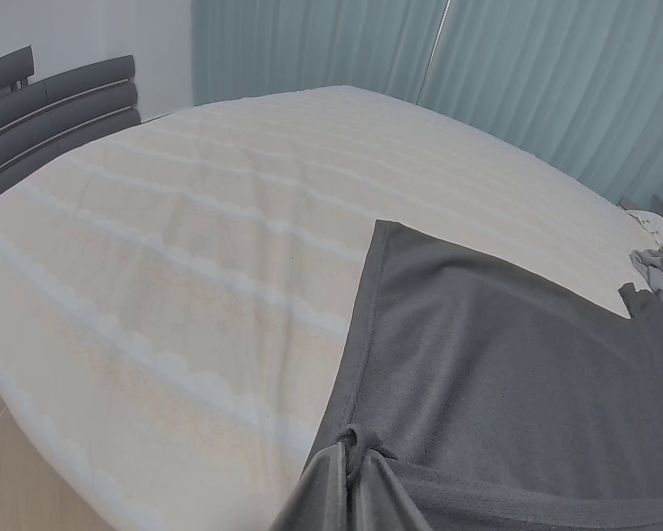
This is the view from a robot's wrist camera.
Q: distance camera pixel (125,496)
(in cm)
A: about 8.7 cm
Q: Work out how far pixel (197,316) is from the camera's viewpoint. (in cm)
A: about 16.8 cm
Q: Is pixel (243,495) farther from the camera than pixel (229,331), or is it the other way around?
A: pixel (229,331)
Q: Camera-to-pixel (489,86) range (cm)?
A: about 119.0 cm
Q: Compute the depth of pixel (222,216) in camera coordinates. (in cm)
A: about 25.3 cm
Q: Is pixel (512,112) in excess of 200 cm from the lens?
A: no
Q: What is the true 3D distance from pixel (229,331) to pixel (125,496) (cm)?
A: about 11.0 cm
